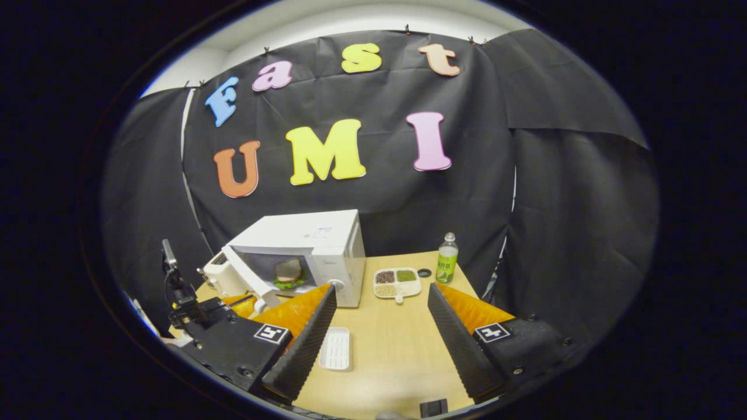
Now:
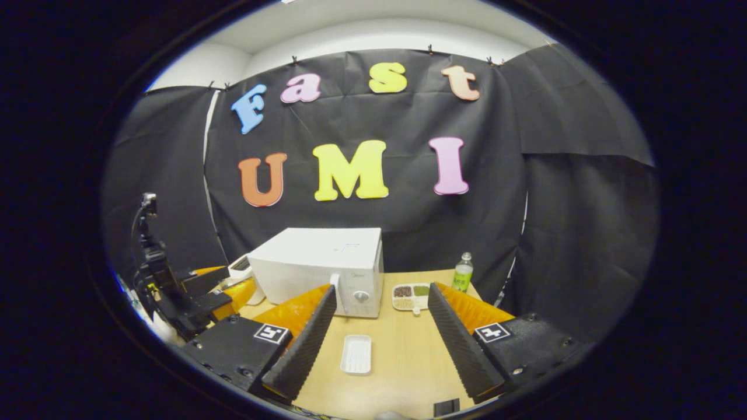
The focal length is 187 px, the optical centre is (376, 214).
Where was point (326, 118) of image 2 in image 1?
[298, 102]
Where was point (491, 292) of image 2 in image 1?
[482, 274]
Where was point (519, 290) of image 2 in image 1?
[512, 273]
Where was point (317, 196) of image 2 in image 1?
[293, 180]
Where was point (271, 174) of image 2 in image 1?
[246, 163]
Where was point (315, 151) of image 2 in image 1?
[288, 136]
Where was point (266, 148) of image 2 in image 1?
[240, 138]
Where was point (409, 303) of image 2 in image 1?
[392, 290]
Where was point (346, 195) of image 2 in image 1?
[322, 177]
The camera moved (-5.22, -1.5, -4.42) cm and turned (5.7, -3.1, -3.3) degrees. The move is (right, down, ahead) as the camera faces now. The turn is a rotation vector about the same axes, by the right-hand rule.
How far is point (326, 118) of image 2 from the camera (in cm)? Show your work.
Same point in image 1: (298, 102)
Lens distortion: too large to triangulate
Depth by eye: about 79.9 cm
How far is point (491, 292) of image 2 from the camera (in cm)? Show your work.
Same point in image 1: (482, 274)
Lens distortion: too large to triangulate
Depth by eye: about 100.6 cm
